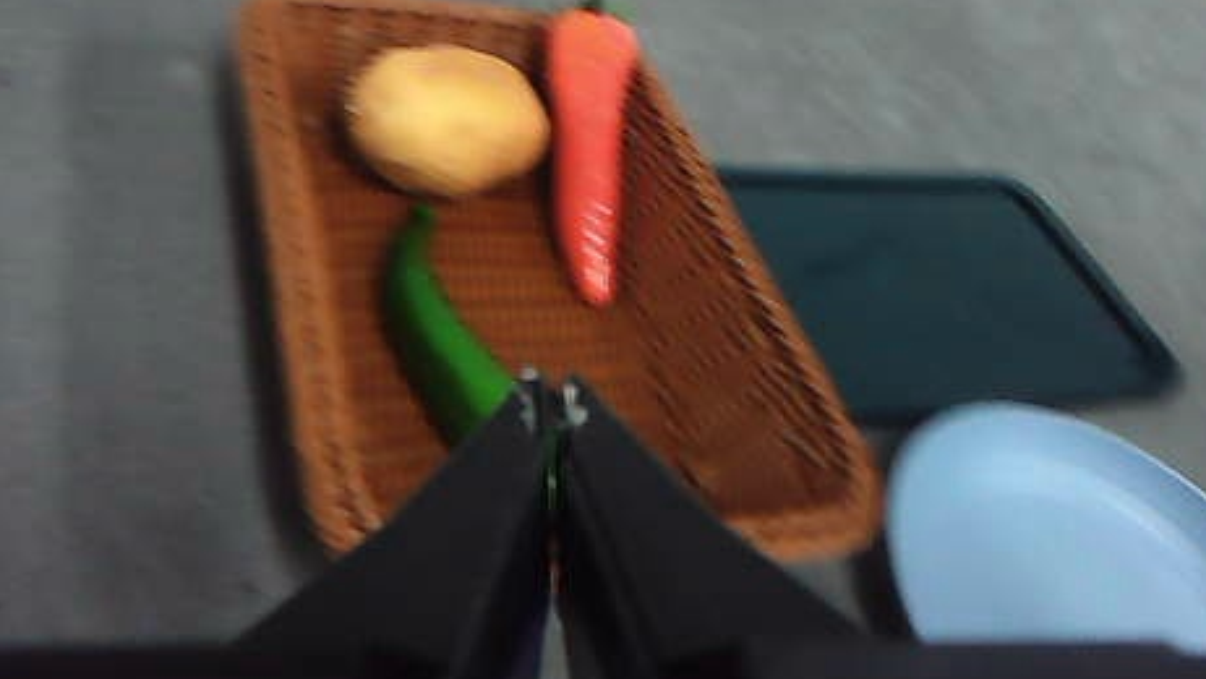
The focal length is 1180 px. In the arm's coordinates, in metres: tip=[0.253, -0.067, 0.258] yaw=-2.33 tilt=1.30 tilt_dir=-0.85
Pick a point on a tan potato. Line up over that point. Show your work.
Tan potato: pixel (447, 121)
Spot straight below the gripper: below the image
Offset right in the image: about 0.009 m
Offset up in the image: about 0.303 m
Image right, in the arm's axes = (cos(yaw), sin(yaw)) = (cos(-2.33), sin(-2.33)) = (-0.688, -0.725)
Image up, in the arm's axes = (-sin(yaw), cos(yaw)) = (0.725, -0.688)
Move = offset right * image right + offset up * image up = 0.009 * (-0.688, -0.725) + 0.303 * (0.725, -0.688) = (0.213, -0.215) m
Target = tip + move = (0.253, -0.067) + (0.213, -0.215) = (0.466, -0.282) m
Distance to move = sqrt(0.213^2 + (-0.215)^2) = 0.303 m
Lined up before moving (within 0.02 m)? 0.303 >= 0.02, so no
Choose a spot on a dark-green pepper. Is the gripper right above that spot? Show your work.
Dark-green pepper: pixel (439, 330)
Spot straight below the gripper: below the image
Offset right in the image: about 0.020 m
Offset up in the image: about 0.216 m
Image right, in the arm's axes = (cos(yaw), sin(yaw)) = (cos(-2.33), sin(-2.33)) = (-0.688, -0.725)
Image up, in the arm's axes = (-sin(yaw), cos(yaw)) = (0.725, -0.688)
Move = offset right * image right + offset up * image up = 0.020 * (-0.688, -0.725) + 0.216 * (0.725, -0.688) = (0.143, -0.163) m
Target = tip + move = (0.253, -0.067) + (0.143, -0.163) = (0.396, -0.230) m
Distance to move = sqrt(0.143^2 + (-0.163)^2) = 0.217 m
Lined up (within 0.02 m)? 0.217 >= 0.02, so no
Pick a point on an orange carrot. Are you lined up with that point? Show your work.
Orange carrot: pixel (586, 147)
Spot straight below the gripper: below the image
Offset right in the image: about 0.073 m
Offset up in the image: about 0.327 m
Image right, in the arm's axes = (cos(yaw), sin(yaw)) = (cos(-2.33), sin(-2.33)) = (-0.688, -0.725)
Image up, in the arm's axes = (-sin(yaw), cos(yaw)) = (0.725, -0.688)
Move = offset right * image right + offset up * image up = 0.073 * (-0.688, -0.725) + 0.327 * (0.725, -0.688) = (0.187, -0.278) m
Target = tip + move = (0.253, -0.067) + (0.187, -0.278) = (0.440, -0.345) m
Distance to move = sqrt(0.187^2 + (-0.278)^2) = 0.335 m
Lined up (within 0.02 m)? 0.335 >= 0.02, so no
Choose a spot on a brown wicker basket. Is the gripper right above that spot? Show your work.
Brown wicker basket: pixel (306, 309)
Spot straight below the gripper: below the image
Offset right in the image: about -0.028 m
Offset up in the image: about 0.189 m
Image right, in the arm's axes = (cos(yaw), sin(yaw)) = (cos(-2.33), sin(-2.33)) = (-0.688, -0.725)
Image up, in the arm's axes = (-sin(yaw), cos(yaw)) = (0.725, -0.688)
Move = offset right * image right + offset up * image up = -0.028 * (-0.688, -0.725) + 0.189 * (0.725, -0.688) = (0.156, -0.110) m
Target = tip + move = (0.253, -0.067) + (0.156, -0.110) = (0.409, -0.177) m
Distance to move = sqrt(0.156^2 + (-0.110)^2) = 0.191 m
Lined up (within 0.02 m)? 0.191 >= 0.02, so no
